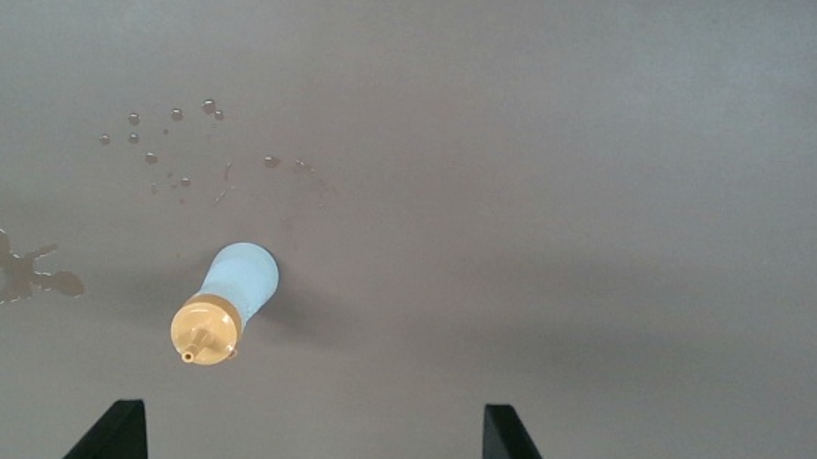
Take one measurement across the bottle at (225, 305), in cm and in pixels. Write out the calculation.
True size ≈ 4.7 cm
Edge pixels: (200, 290), (248, 320)
Apparent size = √((248 − 200)² + (320 − 290)²) = 57 px
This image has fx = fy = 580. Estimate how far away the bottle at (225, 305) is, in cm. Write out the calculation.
Depth = focal length × true size ÷ apparent size = 580 × 4.7 ÷ 57 = 47.8 cm
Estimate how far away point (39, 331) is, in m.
0.628
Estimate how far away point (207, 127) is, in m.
0.584
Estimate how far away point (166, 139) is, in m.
0.587
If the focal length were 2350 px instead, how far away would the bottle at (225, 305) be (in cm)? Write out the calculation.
Depth = focal length × true size ÷ apparent size = 2350 × 4.7 ÷ 57 = 193.8 cm
